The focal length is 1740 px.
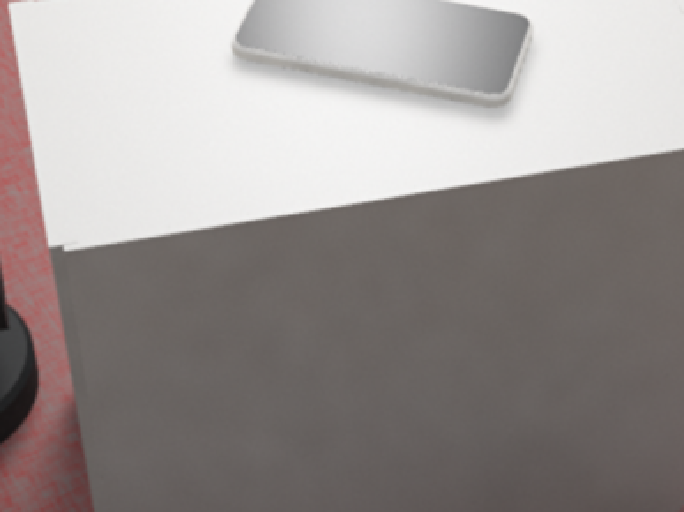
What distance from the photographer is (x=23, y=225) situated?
1206 mm

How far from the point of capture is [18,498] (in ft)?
3.438

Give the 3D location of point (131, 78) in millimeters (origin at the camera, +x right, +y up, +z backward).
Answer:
(-102, 86, -844)

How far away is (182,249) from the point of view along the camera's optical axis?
0.781 meters

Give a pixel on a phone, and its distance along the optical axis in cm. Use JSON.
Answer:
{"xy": [384, 37], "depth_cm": 85.3}

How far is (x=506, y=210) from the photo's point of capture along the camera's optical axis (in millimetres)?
812

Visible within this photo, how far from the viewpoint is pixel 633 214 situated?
2.741 ft

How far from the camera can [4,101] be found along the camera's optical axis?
129.5 centimetres

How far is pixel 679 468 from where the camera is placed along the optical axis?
3.298 feet

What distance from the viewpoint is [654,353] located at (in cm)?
92.0

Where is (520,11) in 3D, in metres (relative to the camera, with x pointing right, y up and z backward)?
(0.091, 0.125, -0.881)
